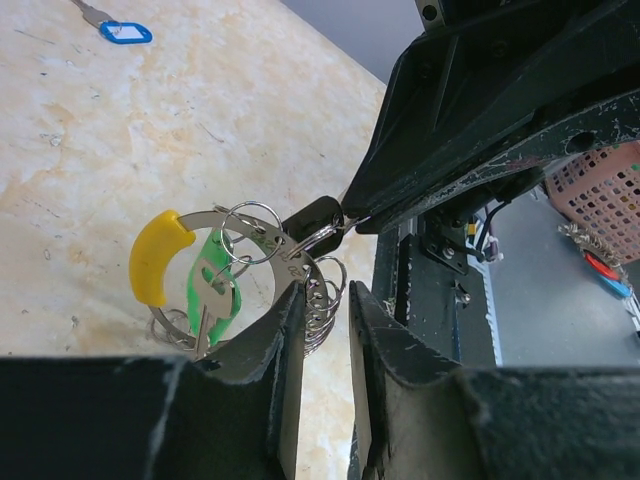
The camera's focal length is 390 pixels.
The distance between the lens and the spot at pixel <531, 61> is 4.6 inches.
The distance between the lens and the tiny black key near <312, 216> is 5.6 inches.
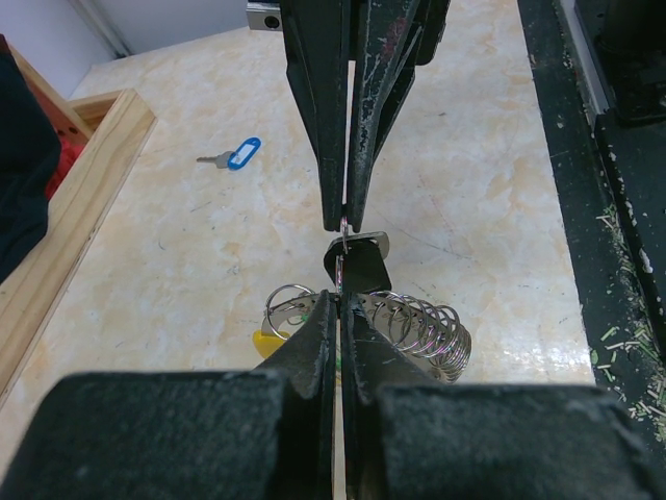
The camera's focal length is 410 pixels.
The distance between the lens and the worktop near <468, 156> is 13.9 inches.
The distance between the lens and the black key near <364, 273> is 6.2 inches.
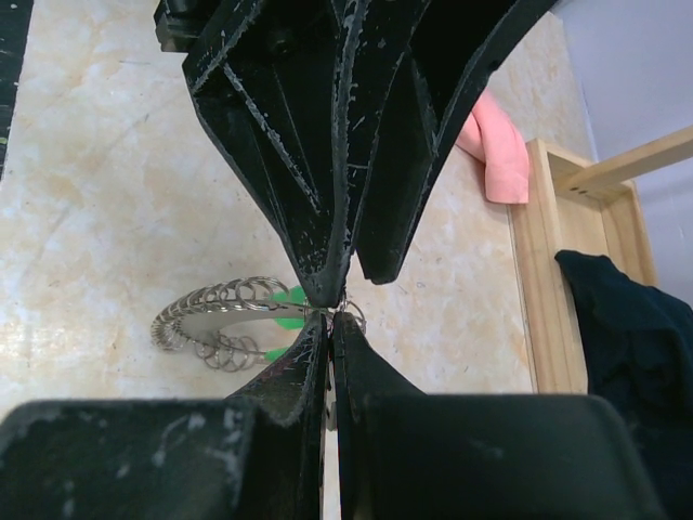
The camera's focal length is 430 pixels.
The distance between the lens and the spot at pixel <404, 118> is 5.1 inches.
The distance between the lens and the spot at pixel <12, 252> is 9.0 inches.
